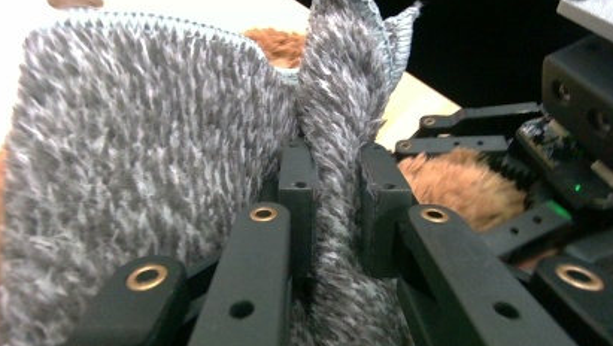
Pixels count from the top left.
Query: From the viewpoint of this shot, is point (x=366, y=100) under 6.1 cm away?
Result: no
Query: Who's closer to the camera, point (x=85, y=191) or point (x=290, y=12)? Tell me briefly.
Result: Should be point (x=85, y=191).
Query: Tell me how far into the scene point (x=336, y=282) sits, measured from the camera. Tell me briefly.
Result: Roughly 9.0 cm.
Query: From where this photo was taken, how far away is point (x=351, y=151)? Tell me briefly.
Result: Estimated at 10.2 cm.
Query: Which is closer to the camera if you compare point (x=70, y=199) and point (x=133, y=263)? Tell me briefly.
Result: Point (x=133, y=263) sits closer.
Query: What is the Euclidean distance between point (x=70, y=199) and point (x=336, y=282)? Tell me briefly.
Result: Estimated: 7.5 cm.
